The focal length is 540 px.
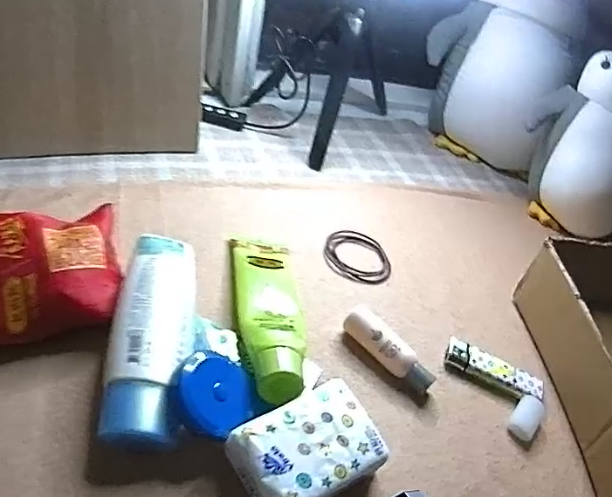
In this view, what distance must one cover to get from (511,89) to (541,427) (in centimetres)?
37.3

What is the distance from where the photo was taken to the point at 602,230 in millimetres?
542

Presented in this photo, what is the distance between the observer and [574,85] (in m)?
0.563

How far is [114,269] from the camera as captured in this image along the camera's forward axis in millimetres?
325

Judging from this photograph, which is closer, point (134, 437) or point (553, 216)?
point (134, 437)

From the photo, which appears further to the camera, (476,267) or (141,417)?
(476,267)

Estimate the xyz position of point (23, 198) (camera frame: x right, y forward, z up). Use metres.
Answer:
(-0.230, 0.399, 0.048)

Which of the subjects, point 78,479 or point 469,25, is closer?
point 78,479

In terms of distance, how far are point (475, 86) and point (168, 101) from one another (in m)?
0.350

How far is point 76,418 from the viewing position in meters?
0.268

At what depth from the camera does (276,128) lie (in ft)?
1.851

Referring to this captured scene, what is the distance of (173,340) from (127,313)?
0.032 metres

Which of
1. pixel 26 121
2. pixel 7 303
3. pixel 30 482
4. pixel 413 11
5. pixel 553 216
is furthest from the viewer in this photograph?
pixel 413 11

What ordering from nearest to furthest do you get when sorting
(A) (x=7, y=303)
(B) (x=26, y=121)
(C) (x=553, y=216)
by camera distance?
(A) (x=7, y=303) → (B) (x=26, y=121) → (C) (x=553, y=216)

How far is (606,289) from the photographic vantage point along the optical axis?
1.522ft

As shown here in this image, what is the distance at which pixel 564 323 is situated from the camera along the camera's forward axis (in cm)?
37.4

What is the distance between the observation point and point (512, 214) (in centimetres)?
55.7

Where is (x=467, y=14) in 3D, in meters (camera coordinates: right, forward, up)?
(0.208, 0.587, 0.281)

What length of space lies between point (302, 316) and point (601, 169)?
377mm

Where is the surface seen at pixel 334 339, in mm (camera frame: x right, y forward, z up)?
(20, 361, -61)

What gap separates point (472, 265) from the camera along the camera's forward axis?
467 millimetres

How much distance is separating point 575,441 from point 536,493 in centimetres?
6.6

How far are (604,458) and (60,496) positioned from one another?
0.349 metres
